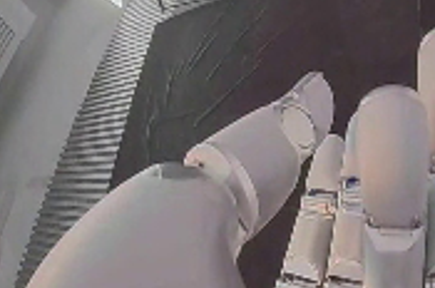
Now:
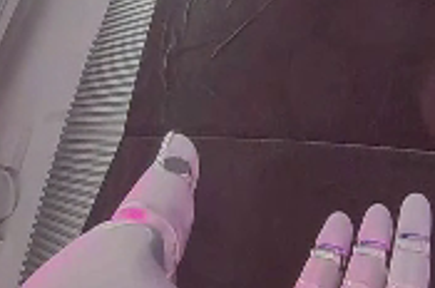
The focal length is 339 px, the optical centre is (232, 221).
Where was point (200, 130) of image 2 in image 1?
hidden
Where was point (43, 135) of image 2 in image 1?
[25, 201]
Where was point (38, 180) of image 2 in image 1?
[19, 246]
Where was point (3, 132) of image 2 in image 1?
out of view
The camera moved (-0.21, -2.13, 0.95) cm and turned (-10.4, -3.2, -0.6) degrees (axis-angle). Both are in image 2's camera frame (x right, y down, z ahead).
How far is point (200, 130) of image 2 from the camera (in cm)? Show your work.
In image 1: hidden, so can't triangulate
Depth ~ 95.4 cm
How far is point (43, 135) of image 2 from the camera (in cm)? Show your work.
In image 1: (25, 201)
Lens distortion: too large to triangulate
Depth ~ 143.6 cm
